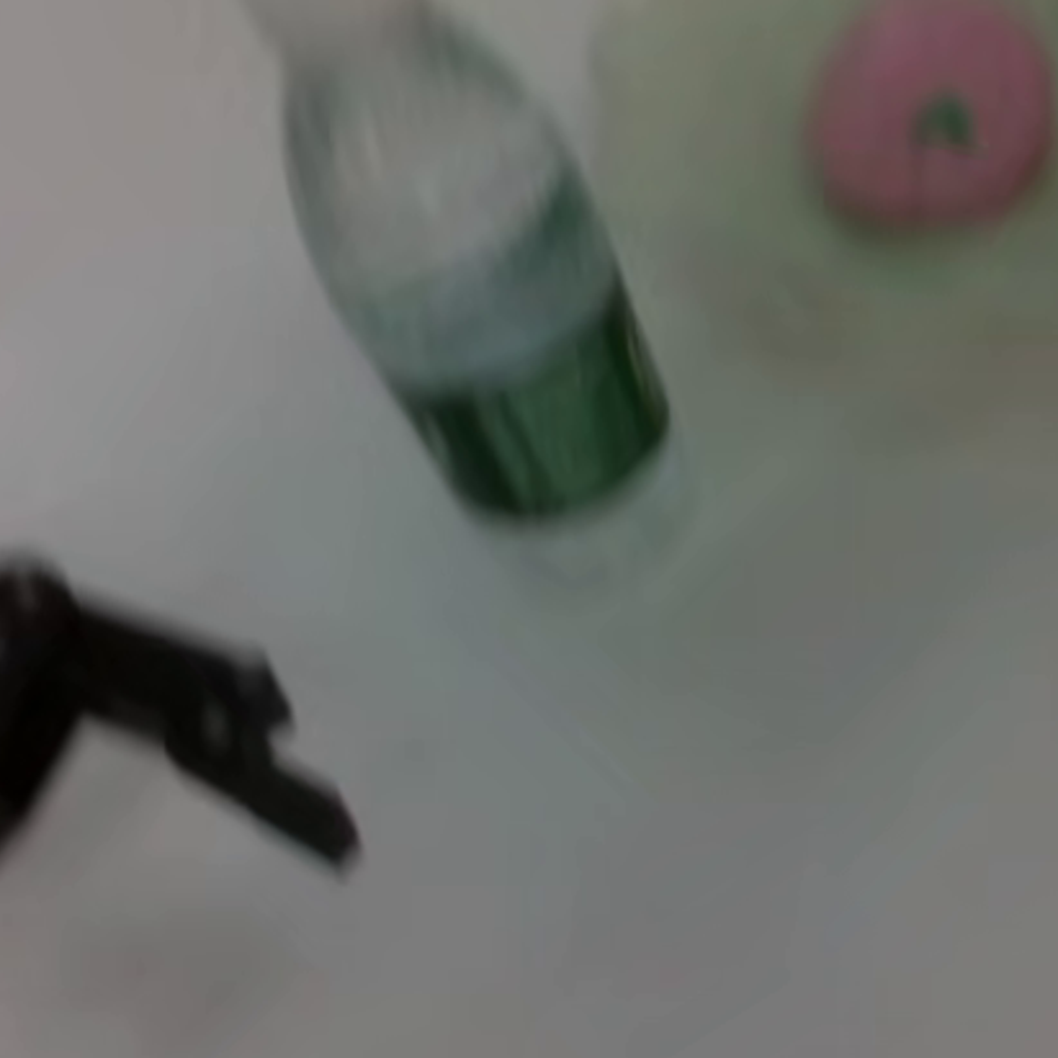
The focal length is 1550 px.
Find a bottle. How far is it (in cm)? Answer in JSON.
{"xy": [456, 238], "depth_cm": 31.0}
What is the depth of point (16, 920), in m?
0.365
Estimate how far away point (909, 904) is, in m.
0.318
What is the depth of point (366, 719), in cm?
37.5
